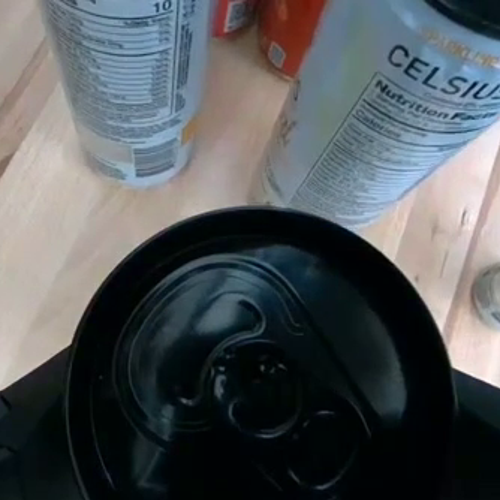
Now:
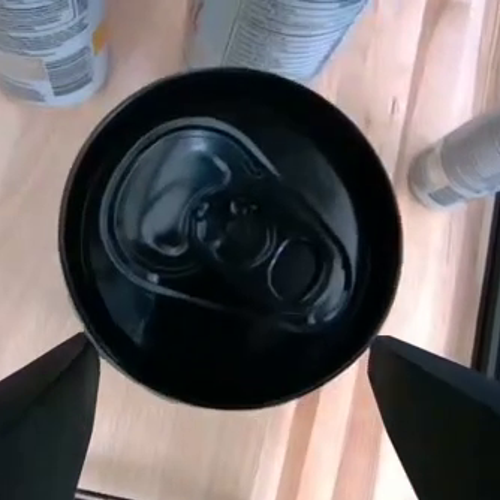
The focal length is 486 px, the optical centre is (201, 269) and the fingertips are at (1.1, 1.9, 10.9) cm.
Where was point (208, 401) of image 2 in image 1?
out of view
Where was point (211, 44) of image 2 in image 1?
[299, 158]
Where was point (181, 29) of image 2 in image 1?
[270, 132]
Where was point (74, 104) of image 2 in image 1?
[152, 184]
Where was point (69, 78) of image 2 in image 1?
[153, 163]
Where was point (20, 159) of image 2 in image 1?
[92, 231]
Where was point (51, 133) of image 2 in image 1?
[126, 209]
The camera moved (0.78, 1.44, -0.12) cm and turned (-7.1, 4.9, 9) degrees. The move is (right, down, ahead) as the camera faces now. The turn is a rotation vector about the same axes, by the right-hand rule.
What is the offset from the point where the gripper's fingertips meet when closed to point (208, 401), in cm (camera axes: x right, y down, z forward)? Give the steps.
Same point in image 1: out of view, so can't triangulate
Depth ≈ 10.6 cm
Right of the camera = (x - centre x) · depth / focal length = (208 - 201) · 10.6 / 486 = 0.2 cm
Down from the camera = (y - centre y) · depth / focal length = (401 - 269) · 10.6 / 486 = 2.9 cm
From the fingertips = (right, down, depth) - fingertips = (0.2, 2.9, 10.6) - (1.1, 1.9, 10.9) = (-0.9, 1.0, -0.3) cm
Is that point where the fingertips would close? yes
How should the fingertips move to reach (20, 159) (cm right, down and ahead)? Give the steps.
Same point in image 1: (92, 231)
Lens distortion: small
With the camera's turn undone = (92, 231) rotated by (7.1, -4.9, -9) degrees = (36, 190)
Disparity in y = 190 - 159 = 31 px
Pixels from centre = 190 - 269 = -79 px
Depth = (focal length · move down - pixels from centre · move ahead) / disparity = (486 · 1.44 - (-79) · (-0.12)) / 31 = (699.84 - 9.48) / 31 = 690.36 / 31 = 22.3 cm
Right of the camera = (x - centre x) · depth / focal length = (20 - 201) · 22.3 / 486 = -8.3 cm
Down from the camera = (y - centre y) · depth / focal length = (159 - 269) · 22.3 / 486 = -5.0 cm
From the fingertips = (right, down, depth) - fingertips = (-8.3, -5.0, 22.3) - (1.1, 1.9, 10.9) = (-9.4, -6.9, 11.4) cm
Is that point where the fingertips would close? no
